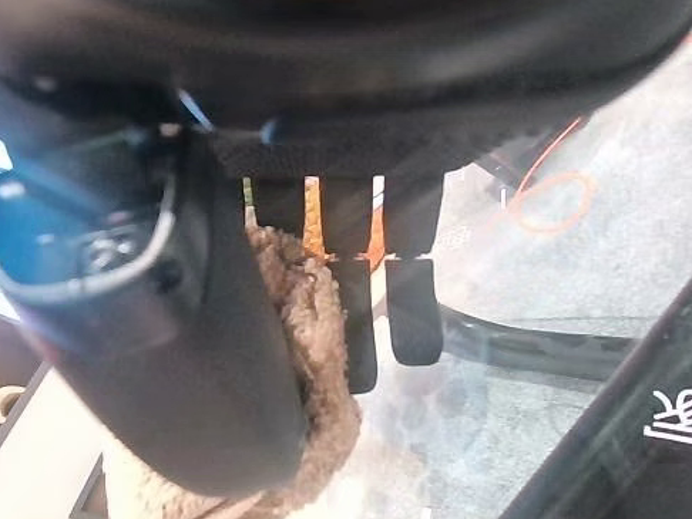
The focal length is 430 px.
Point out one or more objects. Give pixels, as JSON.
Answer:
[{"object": "tan cloth", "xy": [331, 413]}]

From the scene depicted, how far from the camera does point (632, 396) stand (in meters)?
0.188

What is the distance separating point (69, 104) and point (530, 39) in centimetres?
5.2

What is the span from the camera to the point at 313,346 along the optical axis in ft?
0.294

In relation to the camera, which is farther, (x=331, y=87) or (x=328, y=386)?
(x=328, y=386)

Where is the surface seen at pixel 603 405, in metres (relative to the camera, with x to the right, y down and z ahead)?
(0.114, 0.066, 0.198)

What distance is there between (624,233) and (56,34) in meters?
0.780

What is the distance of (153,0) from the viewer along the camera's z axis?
0.042m

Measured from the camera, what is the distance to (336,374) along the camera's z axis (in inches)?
3.66

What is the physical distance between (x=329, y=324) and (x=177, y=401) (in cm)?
3.8

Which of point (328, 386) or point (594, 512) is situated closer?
point (328, 386)

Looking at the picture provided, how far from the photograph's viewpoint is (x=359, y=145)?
0.067 m

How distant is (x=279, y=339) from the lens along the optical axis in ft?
0.258

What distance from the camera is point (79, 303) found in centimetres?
4.9

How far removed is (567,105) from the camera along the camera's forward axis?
0.058 metres

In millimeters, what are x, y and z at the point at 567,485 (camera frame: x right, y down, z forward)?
(97, 100, 192)

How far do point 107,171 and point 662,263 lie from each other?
0.718m

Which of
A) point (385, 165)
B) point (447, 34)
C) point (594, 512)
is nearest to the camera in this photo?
point (447, 34)
